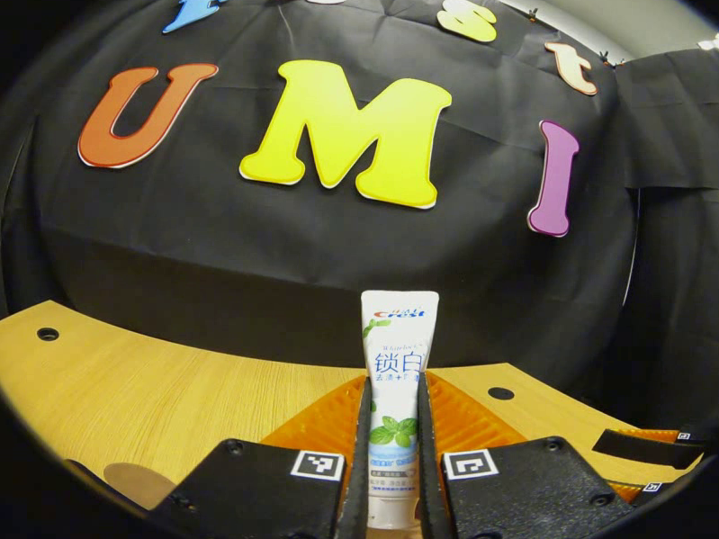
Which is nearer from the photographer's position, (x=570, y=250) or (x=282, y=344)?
(x=282, y=344)

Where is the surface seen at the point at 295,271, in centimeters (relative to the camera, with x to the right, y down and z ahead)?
(-9.8, 0.4, 43.2)

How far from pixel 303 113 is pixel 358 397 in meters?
0.46

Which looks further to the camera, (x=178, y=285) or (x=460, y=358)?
(x=460, y=358)

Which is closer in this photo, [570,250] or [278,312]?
[278,312]

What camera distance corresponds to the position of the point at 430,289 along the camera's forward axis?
0.48 metres

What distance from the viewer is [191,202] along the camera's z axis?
386 millimetres

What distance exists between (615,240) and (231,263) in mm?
904

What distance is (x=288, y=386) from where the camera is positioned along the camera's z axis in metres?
0.39

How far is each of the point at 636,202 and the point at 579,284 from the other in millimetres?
424

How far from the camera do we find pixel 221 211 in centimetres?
39.9

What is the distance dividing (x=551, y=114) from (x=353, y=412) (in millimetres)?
720

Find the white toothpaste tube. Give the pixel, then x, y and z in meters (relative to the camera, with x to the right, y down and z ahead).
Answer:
[399, 352], at (0.019, 0.048, 0.141)

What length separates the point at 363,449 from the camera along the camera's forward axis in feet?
0.26

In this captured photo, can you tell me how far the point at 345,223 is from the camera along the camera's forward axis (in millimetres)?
439

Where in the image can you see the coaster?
(131, 480)

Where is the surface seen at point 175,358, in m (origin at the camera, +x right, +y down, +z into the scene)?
(-0.300, 0.162, 0.372)

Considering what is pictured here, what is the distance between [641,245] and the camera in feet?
1.77

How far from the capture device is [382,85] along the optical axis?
1.370 feet
